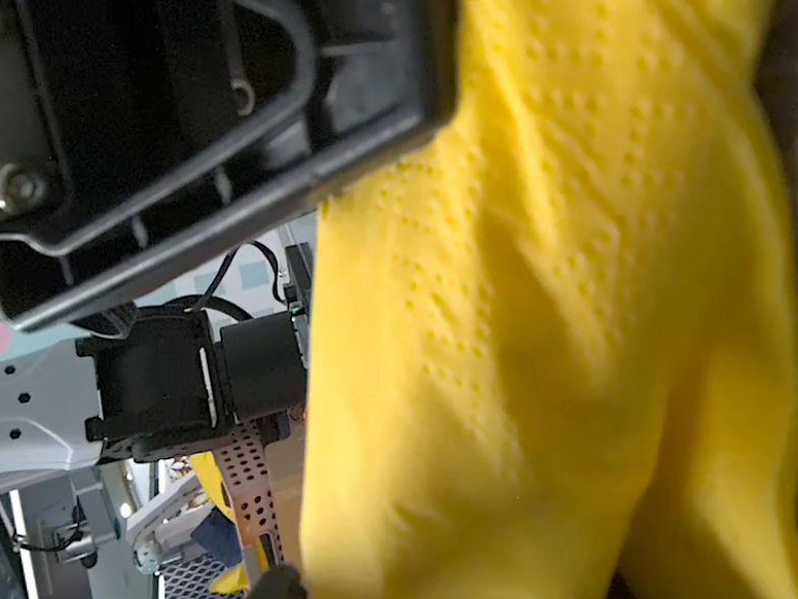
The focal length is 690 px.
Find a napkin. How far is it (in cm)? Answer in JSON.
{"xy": [539, 270], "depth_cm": 5.7}
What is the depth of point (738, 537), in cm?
6.2
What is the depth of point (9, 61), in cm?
9.3
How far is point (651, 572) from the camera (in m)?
0.07
